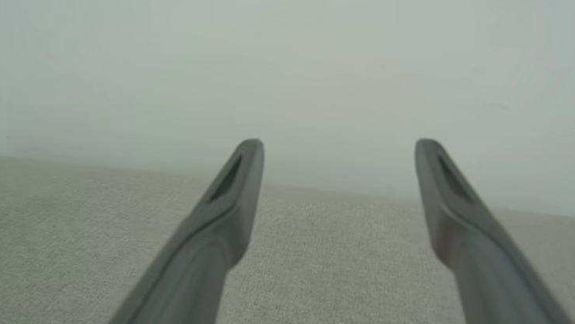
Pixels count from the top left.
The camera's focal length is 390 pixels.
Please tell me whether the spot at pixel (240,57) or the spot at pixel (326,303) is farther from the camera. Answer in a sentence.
I think the spot at pixel (240,57).
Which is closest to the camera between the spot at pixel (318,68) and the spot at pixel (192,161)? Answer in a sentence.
The spot at pixel (318,68) is closer.
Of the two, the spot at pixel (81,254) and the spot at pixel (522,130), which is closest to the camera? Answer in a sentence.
The nearer one is the spot at pixel (81,254).
